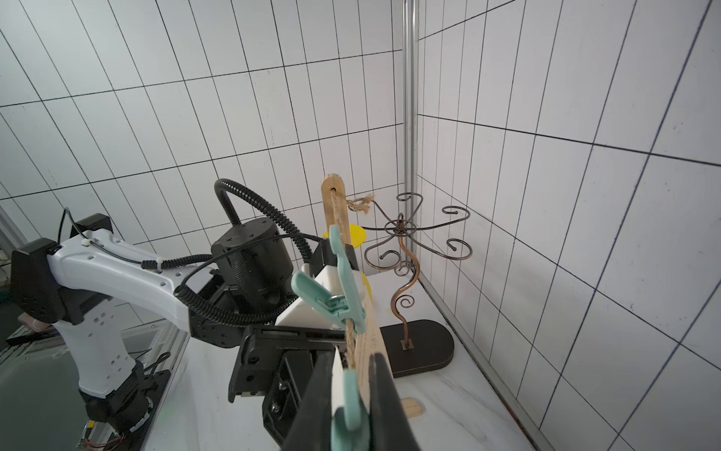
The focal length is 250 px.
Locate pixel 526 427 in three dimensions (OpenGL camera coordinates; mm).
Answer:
(328, -350, -468)

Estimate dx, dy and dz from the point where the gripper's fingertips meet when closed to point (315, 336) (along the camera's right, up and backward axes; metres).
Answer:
(-0.032, -0.042, -0.130)

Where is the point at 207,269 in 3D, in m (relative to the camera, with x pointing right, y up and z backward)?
(-0.181, -0.052, -0.320)

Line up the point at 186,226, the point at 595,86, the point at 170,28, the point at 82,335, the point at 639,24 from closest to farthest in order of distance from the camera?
the point at 639,24 < the point at 595,86 < the point at 82,335 < the point at 170,28 < the point at 186,226

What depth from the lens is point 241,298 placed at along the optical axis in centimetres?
28.2

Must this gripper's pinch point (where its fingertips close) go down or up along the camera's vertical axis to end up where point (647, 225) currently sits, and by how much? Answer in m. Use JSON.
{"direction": "up", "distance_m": 0.051}

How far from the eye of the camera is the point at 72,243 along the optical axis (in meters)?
0.314

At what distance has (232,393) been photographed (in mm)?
208

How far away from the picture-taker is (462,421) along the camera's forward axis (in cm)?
47.0

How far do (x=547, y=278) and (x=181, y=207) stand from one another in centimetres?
81.3

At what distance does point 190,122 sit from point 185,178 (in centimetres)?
13.0

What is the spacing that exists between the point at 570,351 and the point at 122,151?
0.945 m

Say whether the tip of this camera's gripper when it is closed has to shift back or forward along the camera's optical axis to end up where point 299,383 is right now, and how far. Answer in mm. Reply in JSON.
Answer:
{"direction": "forward", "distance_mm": 97}

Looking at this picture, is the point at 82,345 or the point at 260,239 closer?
the point at 260,239

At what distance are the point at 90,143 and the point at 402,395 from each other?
858mm

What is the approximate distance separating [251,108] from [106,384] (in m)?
0.584

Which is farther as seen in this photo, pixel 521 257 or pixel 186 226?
pixel 186 226

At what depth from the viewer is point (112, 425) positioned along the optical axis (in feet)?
1.596

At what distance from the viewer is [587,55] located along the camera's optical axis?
0.279 metres

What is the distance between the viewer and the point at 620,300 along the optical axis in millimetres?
294

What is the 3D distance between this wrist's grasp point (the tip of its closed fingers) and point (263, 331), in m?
0.142

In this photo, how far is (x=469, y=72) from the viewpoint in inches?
18.43

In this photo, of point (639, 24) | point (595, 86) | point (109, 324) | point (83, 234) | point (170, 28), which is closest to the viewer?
point (639, 24)

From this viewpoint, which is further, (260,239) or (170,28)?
(170,28)

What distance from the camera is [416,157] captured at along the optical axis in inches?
29.68

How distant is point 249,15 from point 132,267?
53.3 centimetres

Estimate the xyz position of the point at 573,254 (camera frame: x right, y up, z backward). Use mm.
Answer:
(300, -36, -337)
